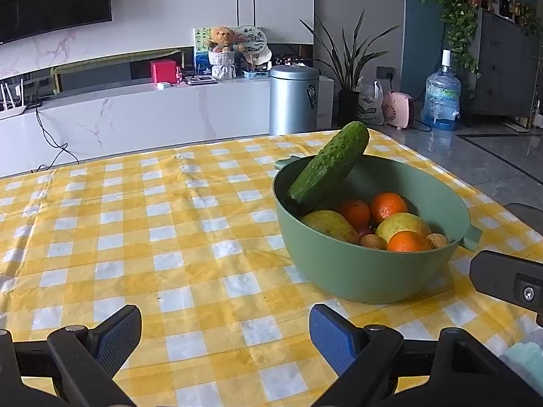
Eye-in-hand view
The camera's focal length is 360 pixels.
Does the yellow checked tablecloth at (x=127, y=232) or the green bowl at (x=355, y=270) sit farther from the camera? The yellow checked tablecloth
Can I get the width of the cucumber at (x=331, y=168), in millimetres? Approx. 36 mm
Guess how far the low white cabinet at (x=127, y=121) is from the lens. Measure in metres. Approx. 1.703 m
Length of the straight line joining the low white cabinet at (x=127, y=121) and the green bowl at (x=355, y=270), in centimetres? Approx. 165.6 cm
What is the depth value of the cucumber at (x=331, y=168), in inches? Approx. 13.2 in
